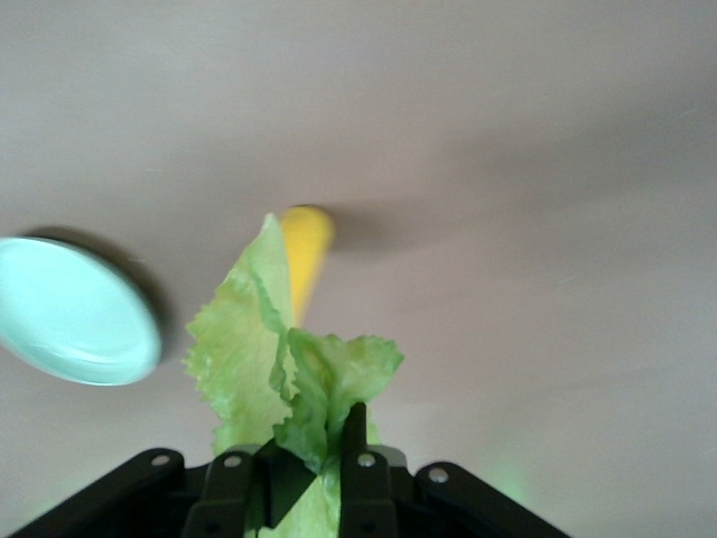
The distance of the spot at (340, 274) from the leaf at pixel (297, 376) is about 11 inches.
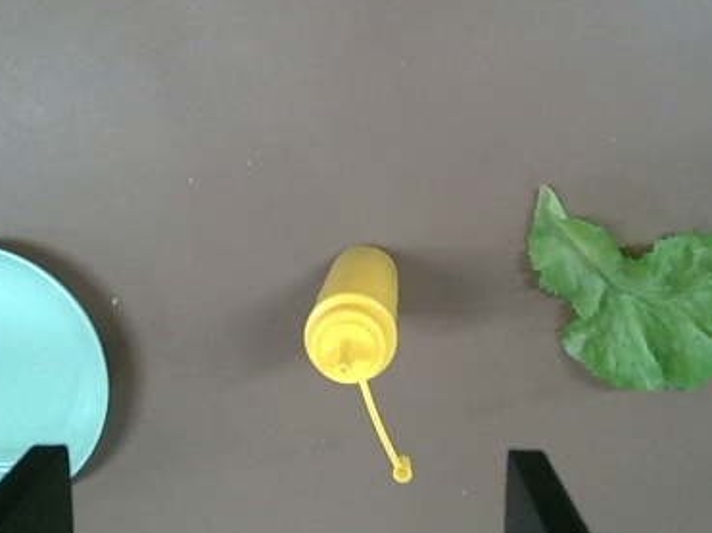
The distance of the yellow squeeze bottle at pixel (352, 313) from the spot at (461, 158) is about 7 inches.
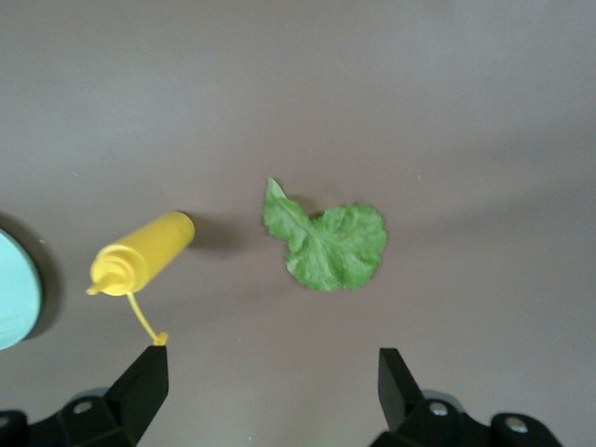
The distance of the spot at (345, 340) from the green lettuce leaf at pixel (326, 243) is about 6 inches.
